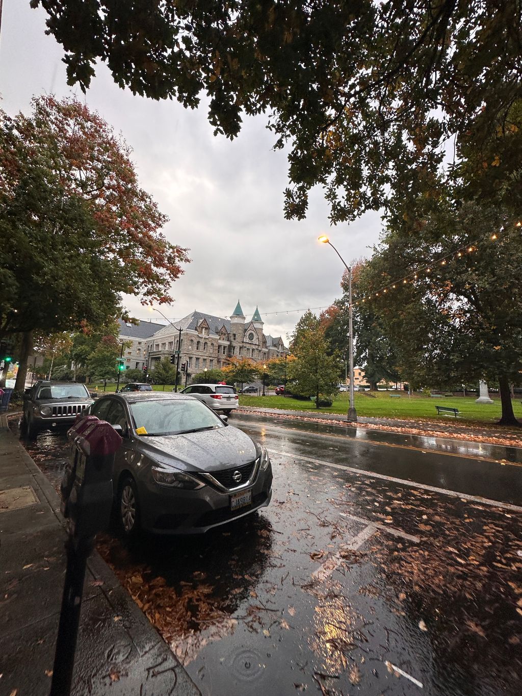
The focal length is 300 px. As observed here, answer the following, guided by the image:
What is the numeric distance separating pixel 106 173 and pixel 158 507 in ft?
56.3

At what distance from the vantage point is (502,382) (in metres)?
17.5

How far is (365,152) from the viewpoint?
20.6ft

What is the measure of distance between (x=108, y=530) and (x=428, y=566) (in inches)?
153

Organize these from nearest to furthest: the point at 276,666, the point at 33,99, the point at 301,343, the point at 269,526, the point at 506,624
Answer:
the point at 276,666 < the point at 506,624 < the point at 269,526 < the point at 33,99 < the point at 301,343

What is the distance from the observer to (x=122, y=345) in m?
49.4

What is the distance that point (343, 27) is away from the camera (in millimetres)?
3531

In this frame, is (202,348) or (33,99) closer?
(33,99)

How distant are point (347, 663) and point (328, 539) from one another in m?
1.72

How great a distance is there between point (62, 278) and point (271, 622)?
12996mm

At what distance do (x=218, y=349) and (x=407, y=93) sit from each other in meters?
66.2

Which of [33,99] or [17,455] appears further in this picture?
[33,99]

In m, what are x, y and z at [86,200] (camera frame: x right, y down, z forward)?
(-7.77, -6.58, 13.36)

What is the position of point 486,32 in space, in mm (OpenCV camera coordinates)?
(2822, -3951, 3752)

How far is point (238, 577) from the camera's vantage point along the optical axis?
2.99 metres

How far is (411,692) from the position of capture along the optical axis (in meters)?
1.88

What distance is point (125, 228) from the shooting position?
15.3 meters

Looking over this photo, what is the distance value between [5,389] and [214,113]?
30.6 metres

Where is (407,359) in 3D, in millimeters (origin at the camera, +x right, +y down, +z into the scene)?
(9874, 790, 20156)

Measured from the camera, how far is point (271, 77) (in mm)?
4523

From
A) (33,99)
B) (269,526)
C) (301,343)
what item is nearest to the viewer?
(269,526)

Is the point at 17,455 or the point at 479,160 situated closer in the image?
the point at 479,160

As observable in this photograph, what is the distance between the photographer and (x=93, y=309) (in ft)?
46.9
